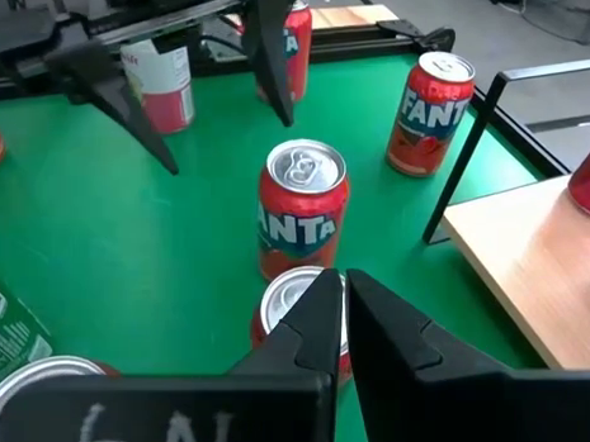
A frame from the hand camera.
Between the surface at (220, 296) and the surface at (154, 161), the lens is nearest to the surface at (220, 296).
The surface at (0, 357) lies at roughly 24.5 centimeters from the camera.
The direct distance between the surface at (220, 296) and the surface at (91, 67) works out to 20.2 centimeters.
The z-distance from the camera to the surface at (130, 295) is 34.4 centimeters.
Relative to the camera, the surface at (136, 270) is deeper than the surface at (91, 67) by 15.3 centimeters.
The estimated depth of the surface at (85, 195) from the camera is 41.0 centimeters.
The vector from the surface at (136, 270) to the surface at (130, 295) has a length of 2.5 centimeters.
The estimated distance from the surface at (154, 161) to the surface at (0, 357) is 25.0 centimeters.
